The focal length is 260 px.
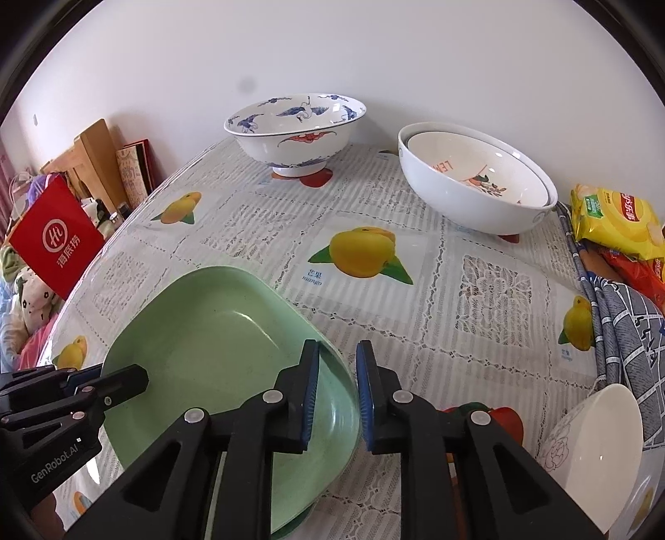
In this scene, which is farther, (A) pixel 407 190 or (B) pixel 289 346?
(A) pixel 407 190

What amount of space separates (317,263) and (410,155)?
133mm

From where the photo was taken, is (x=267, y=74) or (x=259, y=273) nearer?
(x=259, y=273)

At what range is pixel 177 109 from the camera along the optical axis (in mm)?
392

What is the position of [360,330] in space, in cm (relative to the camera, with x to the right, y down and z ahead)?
(1.6, 3.5, 18.5)

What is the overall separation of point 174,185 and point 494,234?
438 millimetres

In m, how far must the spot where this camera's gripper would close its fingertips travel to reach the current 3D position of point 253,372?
0.05

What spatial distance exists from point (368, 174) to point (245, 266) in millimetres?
199

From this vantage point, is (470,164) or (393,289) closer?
(393,289)

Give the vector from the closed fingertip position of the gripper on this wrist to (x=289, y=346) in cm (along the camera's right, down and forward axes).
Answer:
(-2.9, -0.1, 1.1)

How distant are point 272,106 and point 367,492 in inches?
17.99

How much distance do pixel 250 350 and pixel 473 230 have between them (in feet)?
0.81

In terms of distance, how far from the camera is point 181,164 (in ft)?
1.68

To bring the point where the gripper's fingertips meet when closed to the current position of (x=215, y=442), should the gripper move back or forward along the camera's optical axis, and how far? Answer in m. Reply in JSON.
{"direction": "back", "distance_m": 0.073}

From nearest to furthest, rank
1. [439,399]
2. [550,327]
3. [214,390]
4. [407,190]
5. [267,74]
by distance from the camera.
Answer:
1. [214,390]
2. [439,399]
3. [550,327]
4. [407,190]
5. [267,74]

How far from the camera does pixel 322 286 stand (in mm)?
208

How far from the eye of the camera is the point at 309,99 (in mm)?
317

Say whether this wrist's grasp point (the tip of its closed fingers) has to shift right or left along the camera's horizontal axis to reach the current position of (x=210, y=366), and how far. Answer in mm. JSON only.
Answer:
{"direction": "left", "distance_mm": 78}

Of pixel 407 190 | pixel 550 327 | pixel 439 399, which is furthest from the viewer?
pixel 407 190

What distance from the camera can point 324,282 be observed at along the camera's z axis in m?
0.21

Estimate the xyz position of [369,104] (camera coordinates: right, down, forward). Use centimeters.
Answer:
(4.8, -27.2, 32.0)

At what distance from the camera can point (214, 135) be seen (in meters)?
0.43

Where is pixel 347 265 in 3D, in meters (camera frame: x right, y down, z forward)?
(0.008, -0.015, 0.217)

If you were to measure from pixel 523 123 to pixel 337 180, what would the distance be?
300 millimetres

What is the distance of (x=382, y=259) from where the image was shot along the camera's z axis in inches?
8.56

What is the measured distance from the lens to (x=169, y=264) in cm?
22.4

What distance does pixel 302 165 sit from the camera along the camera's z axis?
0.28 m
